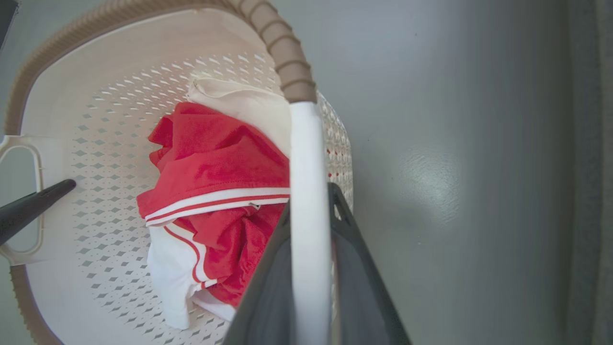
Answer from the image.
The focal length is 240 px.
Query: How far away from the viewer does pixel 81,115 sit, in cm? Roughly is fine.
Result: 20 cm
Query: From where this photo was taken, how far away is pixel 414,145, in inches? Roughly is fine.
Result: 8 in
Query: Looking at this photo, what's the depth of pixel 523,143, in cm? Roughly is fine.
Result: 17 cm
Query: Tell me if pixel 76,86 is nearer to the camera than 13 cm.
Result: no
